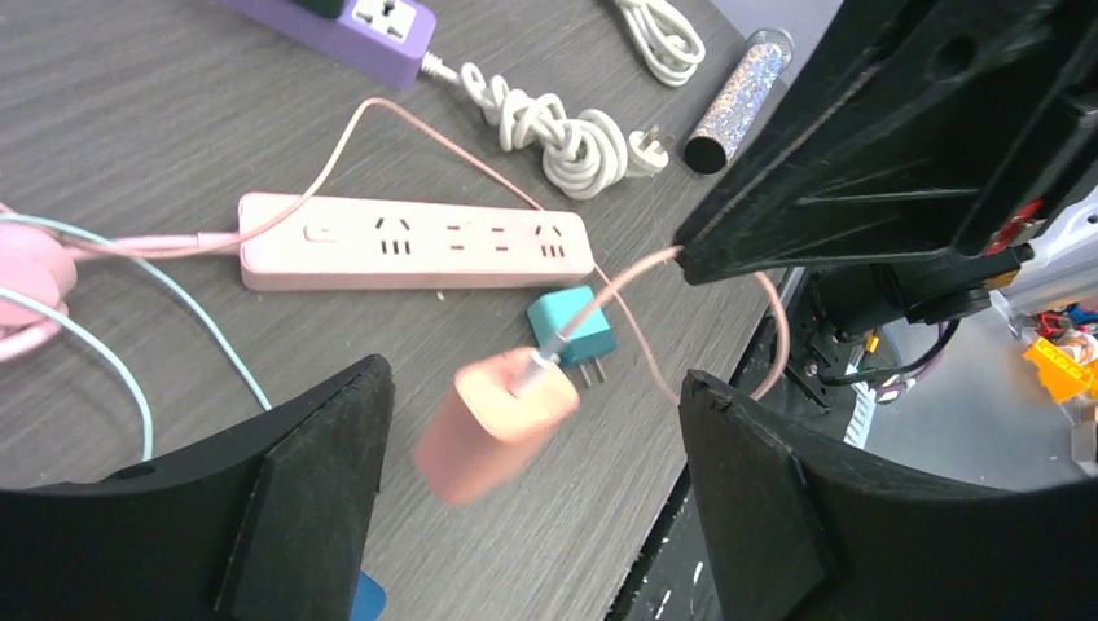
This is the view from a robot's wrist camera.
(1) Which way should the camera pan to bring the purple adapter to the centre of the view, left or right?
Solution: left
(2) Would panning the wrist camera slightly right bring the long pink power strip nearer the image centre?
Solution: no
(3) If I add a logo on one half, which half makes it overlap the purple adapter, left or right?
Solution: left
